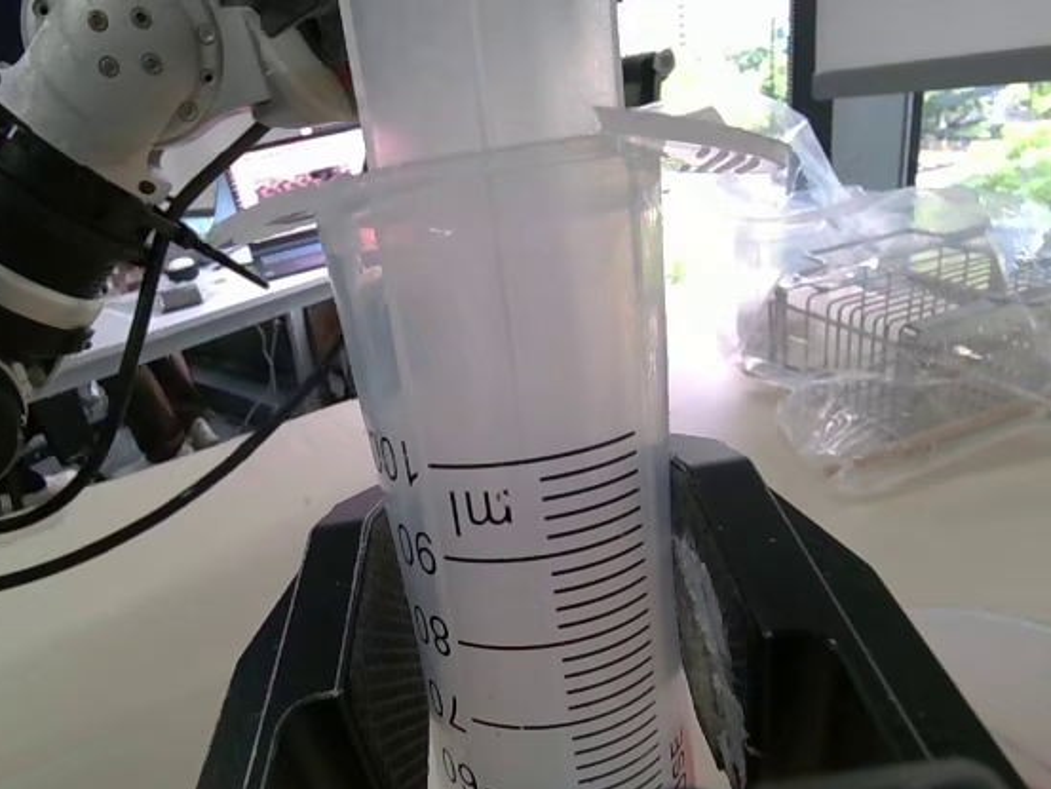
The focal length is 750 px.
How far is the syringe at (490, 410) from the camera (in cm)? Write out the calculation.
True size ≈ 3.2 cm
Edge pixels: (366, 417), (666, 401)
Size in the image = √((666 − 366)² + (417 − 401)²) = 300 px
Depth = focal length × true size / size in the image = 750 × 3.2 / 300 = 8.0 cm
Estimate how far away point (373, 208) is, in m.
0.07
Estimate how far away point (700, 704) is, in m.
0.08
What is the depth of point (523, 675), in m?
0.08
